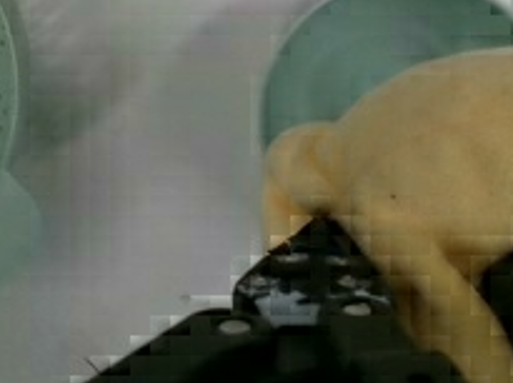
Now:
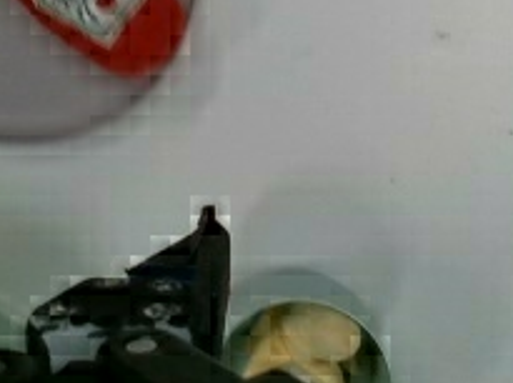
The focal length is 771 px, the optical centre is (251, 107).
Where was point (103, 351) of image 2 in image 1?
on the gripper
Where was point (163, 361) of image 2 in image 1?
on the gripper
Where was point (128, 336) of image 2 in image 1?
on the gripper
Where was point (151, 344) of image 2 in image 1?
on the gripper
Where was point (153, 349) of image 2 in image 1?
on the gripper
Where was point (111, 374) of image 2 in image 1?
on the gripper
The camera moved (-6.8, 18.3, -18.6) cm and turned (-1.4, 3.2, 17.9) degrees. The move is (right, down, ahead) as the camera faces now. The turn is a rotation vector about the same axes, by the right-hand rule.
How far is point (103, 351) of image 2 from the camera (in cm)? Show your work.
Match in image 1: it moves with the camera, so can't triangulate
Depth ≈ 10.5 cm
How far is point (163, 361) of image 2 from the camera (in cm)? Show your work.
Match in image 1: it moves with the camera, so can't triangulate
Depth ≈ 9.8 cm
